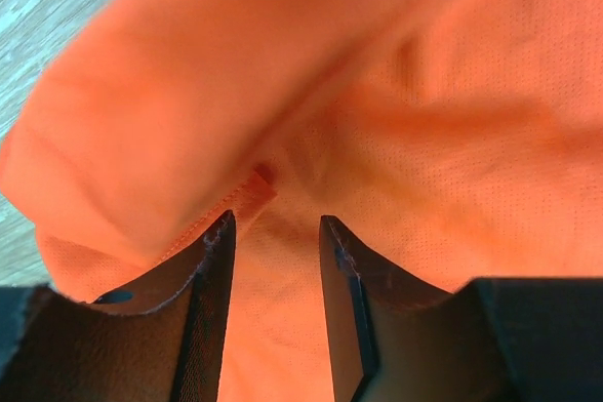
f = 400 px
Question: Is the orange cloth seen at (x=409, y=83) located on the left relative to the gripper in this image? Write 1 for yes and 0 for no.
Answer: 0

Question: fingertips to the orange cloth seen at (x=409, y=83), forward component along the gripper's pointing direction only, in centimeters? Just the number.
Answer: 2.7

